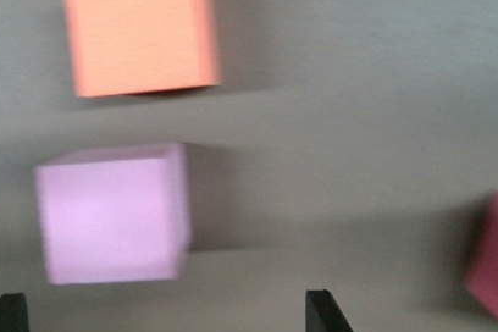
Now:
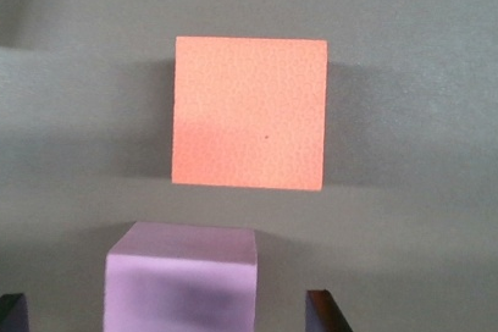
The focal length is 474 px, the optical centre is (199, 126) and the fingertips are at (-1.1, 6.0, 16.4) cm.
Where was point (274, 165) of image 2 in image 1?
[163, 68]
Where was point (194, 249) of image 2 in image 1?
[119, 156]
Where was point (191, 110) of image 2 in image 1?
[87, 32]
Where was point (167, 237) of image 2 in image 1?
[101, 154]
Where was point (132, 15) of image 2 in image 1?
out of view
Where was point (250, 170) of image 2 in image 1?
[144, 75]
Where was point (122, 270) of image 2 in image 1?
[51, 178]
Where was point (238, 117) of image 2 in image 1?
[127, 32]
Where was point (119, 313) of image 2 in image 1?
[56, 215]
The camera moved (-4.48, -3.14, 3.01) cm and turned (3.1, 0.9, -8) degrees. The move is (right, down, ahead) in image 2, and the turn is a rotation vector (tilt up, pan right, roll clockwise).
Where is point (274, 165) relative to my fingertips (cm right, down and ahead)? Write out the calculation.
Match in image 1: (163, 68)
Lens distortion: small
Corrected for the turn = (163, 68) rotated by (-3.1, -0.9, 8) degrees = (162, 89)
Shift in x = 162 - 274 = -112 px
Pixels from centre = 162 - 199 = -37 px
Depth = (focal length × move right - pixels from centre × move ahead) / shift = (474 × (-4.48) - (-37) × 3.01) / (-112) = (-2123.52 - (-111.37)) / (-112) = -2012.15 / (-112) = 18.0 cm
Right of the camera = (x - centre x) × depth / focal length = (274 - 199) × 18.0 / 474 = 2.8 cm
Down from the camera = (y - centre y) × depth / focal length = (165 - 126) × 18.0 / 474 = 1.5 cm
Offset = (right, down, depth) - fingertips = (2.8, 1.5, 18.0) - (-1.1, 6.0, 16.4) = (3.9, -4.5, 1.6) cm
Between the fingers? no
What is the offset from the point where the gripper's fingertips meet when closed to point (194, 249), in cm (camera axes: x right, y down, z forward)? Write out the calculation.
Match in image 1: (119, 156)
Lens distortion: small
Corrected for the turn = (119, 156) rotated by (-3.1, -0.9, 8) degrees = (106, 170)
Shift in x = 106 - 194 = -88 px
Pixels from centre = 106 - 199 = -93 px
Depth = (focal length × move right - pixels from centre × move ahead) / shift = (474 × (-4.48) - (-93) × 3.01) / (-88) = (-2123.52 - (-279.93)) / (-88) = -1843.59 / (-88) = 20.9 cm
Right of the camera = (x - centre x) × depth / focal length = (194 - 199) × 20.9 / 474 = -0.2 cm
Down from the camera = (y - centre y) × depth / focal length = (249 - 126) × 20.9 / 474 = 5.4 cm
Offset = (right, down, depth) - fingertips = (-0.2, 5.4, 20.9) - (-1.1, 6.0, 16.4) = (0.9, -0.6, 4.5) cm
Between the fingers? no
